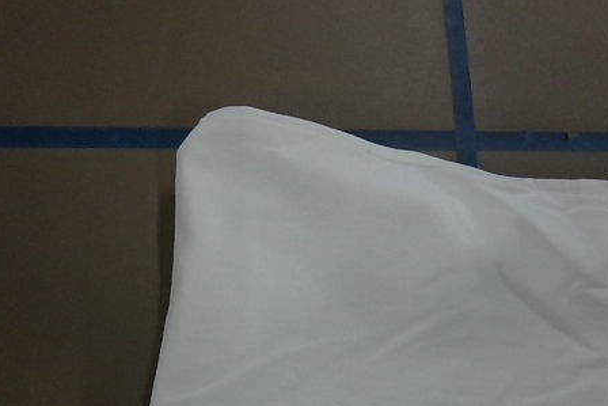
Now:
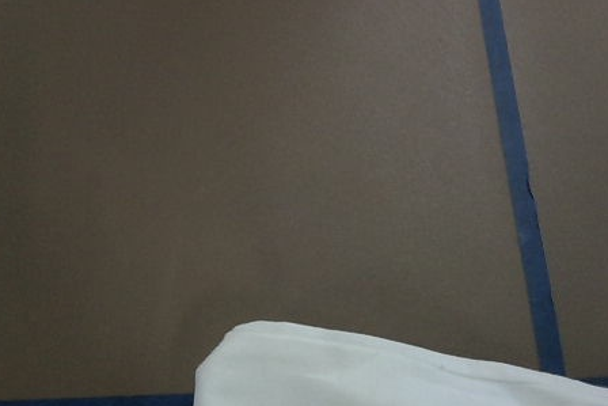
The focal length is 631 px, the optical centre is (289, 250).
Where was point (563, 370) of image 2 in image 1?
[473, 125]
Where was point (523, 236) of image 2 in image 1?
[449, 22]
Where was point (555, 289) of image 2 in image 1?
[471, 64]
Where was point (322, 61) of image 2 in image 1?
out of view
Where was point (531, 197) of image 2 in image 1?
out of view
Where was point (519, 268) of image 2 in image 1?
[443, 46]
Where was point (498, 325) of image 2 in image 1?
[423, 89]
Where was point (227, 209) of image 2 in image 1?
out of view
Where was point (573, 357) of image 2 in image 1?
[481, 115]
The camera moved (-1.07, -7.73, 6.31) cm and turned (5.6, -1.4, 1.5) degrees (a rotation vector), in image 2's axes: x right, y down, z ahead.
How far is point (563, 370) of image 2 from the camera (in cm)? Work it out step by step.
Match in image 1: (473, 125)
Lens distortion: small
With the camera's turn undone = (473, 125) rotated by (-5.6, 1.4, -1.5) degrees = (484, 182)
Shift in y = 182 − 370 = -188 px
Pixels from centre = 182 − 250 = -68 px
Depth = (focal length × move down − pixels from centre × move ahead) ÷ shift = (631 × (-7.73) − (-68) × 6.31) ÷ (-188) = (-4877.63 − (-429.08)) ÷ (-188) = -4448.55 ÷ (-188) = 23.7 cm
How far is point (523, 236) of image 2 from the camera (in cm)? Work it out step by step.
Match in image 1: (449, 22)
Lens distortion: small
With the camera's turn undone = (449, 22) rotated by (-5.6, 1.4, -1.5) degrees = (455, 84)
Shift in y = 84 − 236 = -152 px
Pixels from centre = 84 − 250 = -166 px
Depth = (focal length × move down − pixels from centre × move ahead) ÷ shift = (631 × (-7.73) − (-166) × 6.31) ÷ (-152) = (-4877.63 − (-1047.46)) ÷ (-152) = -3830.17 ÷ (-152) = 25.2 cm
